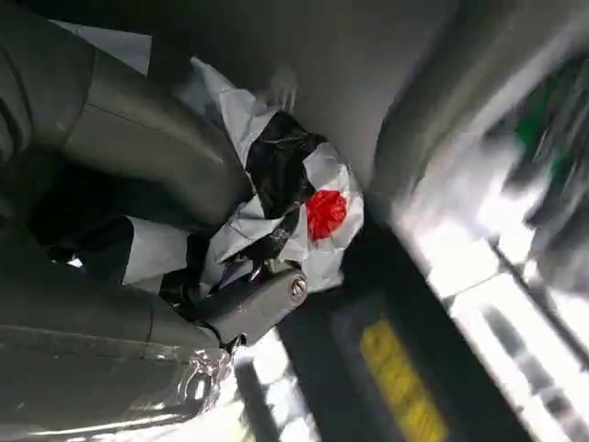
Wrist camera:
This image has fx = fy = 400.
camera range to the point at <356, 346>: 31.1 centimeters.
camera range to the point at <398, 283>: 32.7 centimeters.
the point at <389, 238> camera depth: 34.9 centimeters.
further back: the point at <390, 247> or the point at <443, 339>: The point at <390, 247>.
